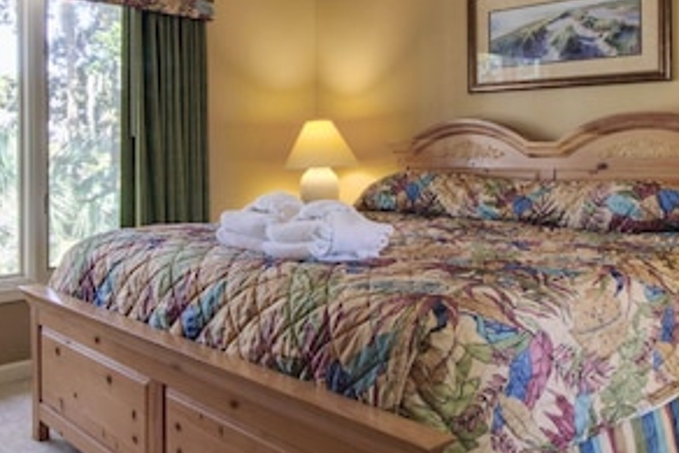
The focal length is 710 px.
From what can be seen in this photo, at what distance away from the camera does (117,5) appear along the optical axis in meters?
3.72

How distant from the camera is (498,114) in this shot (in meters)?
3.84

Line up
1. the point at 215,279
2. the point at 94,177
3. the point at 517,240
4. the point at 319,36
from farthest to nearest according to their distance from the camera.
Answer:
the point at 319,36, the point at 94,177, the point at 517,240, the point at 215,279

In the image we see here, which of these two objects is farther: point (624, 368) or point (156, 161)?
point (156, 161)

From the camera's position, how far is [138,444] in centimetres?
224

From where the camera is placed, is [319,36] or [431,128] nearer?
[431,128]

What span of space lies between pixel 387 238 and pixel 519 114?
1.72 m

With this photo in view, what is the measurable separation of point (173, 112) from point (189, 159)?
29cm

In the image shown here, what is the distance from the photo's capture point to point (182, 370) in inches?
79.0

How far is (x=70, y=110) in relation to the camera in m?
3.71

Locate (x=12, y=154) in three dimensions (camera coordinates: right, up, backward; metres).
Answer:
(-1.66, 0.37, -3.55)

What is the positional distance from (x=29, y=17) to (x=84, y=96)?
1.59ft

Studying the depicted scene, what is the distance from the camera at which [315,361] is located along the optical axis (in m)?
1.70

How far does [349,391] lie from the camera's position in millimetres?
1605

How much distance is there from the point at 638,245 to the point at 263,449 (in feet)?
4.89

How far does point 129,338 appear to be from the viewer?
7.21 feet

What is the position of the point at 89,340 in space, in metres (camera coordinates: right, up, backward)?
(-0.86, -0.38, -2.46)

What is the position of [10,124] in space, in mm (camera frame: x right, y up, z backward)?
(-1668, 523, -3525)

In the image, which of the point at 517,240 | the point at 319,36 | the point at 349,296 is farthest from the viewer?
the point at 319,36

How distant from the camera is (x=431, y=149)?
4.05 m

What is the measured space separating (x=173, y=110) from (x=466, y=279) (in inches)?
103

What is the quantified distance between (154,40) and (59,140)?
2.47 feet

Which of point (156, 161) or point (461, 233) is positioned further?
point (156, 161)
